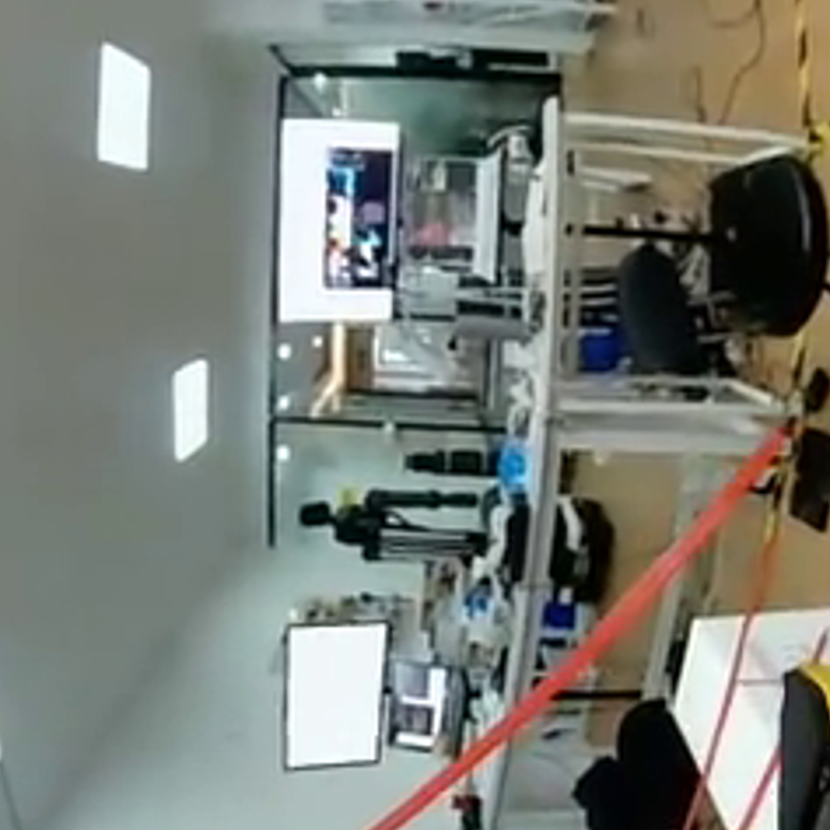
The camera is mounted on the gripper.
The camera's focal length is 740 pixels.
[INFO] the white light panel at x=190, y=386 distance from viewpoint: 186.2 inches
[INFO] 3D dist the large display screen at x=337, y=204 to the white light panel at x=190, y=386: 112.4 inches
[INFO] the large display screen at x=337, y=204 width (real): 13.6 inches
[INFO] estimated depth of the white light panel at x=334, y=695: 94.7 inches
